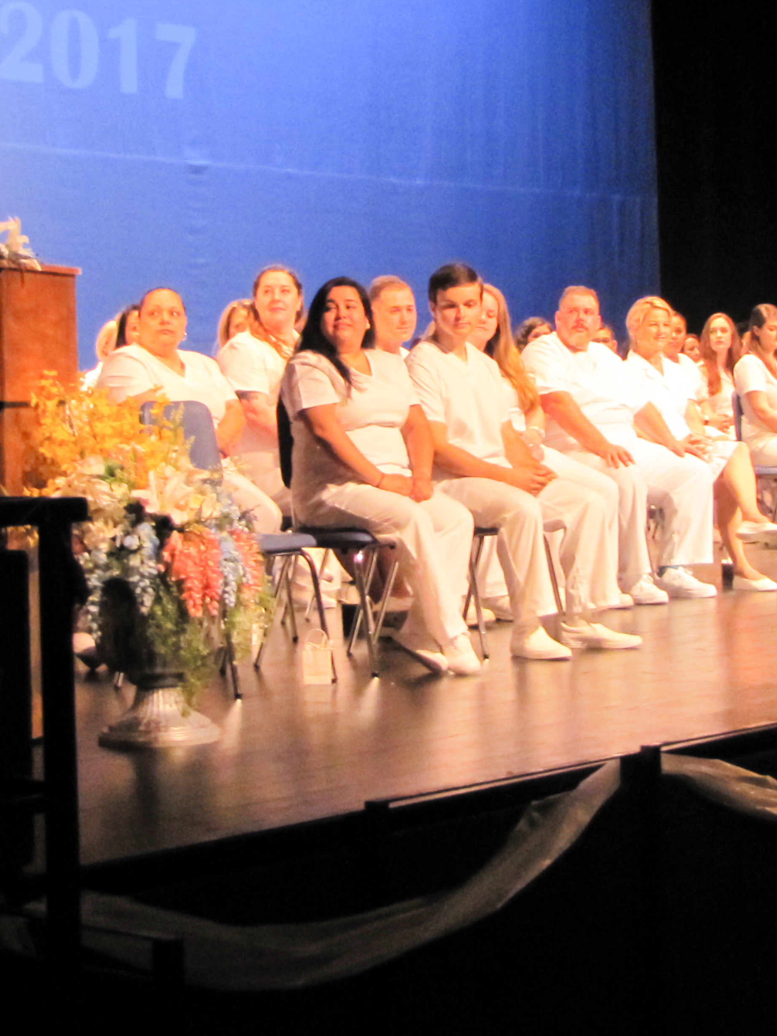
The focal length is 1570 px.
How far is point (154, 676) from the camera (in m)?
3.340
